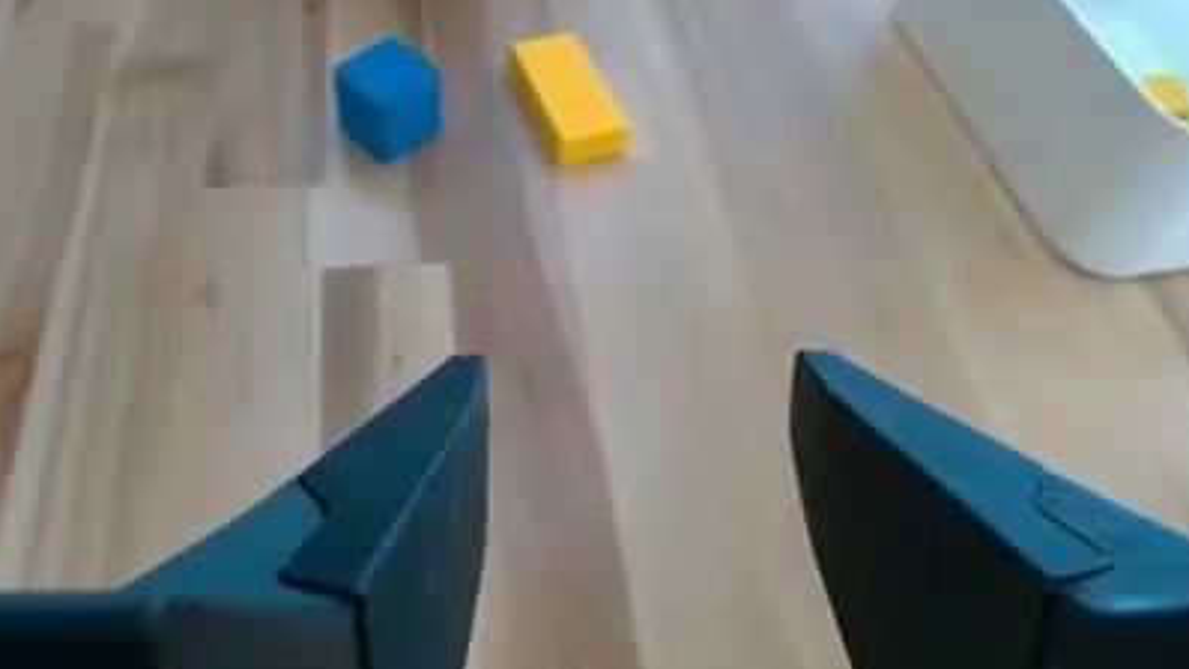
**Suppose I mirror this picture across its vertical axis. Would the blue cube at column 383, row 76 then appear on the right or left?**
right

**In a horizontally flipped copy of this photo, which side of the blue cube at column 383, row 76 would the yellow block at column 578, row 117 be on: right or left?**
left

